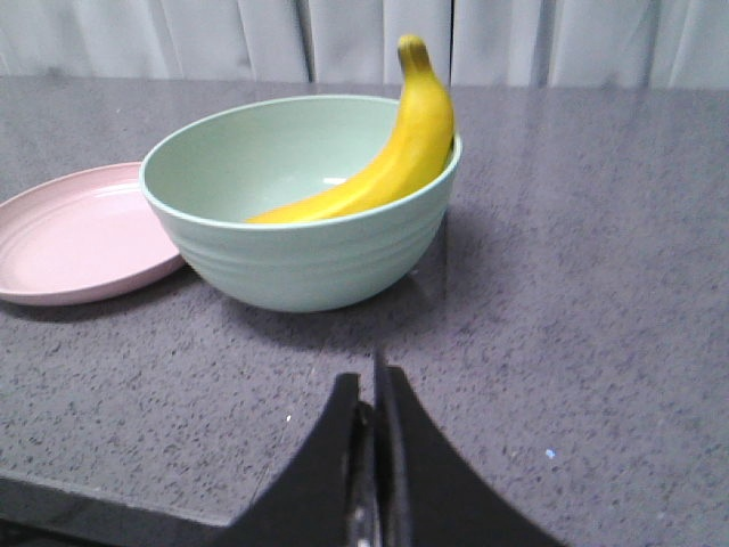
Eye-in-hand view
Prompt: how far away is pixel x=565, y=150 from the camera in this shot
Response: 0.561 m.

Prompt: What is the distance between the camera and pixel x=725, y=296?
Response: 0.360 m.

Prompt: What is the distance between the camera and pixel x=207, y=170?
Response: 0.402 m.

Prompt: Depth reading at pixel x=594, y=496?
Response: 0.251 m.

